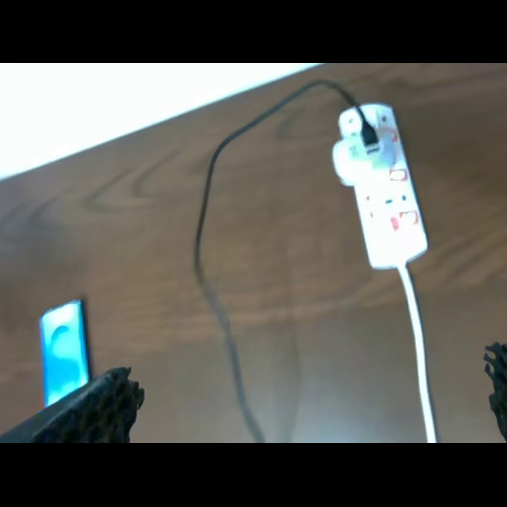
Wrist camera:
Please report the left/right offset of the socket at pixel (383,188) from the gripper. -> right 9.7 cm
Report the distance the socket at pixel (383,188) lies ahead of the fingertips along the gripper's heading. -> 34.3 cm
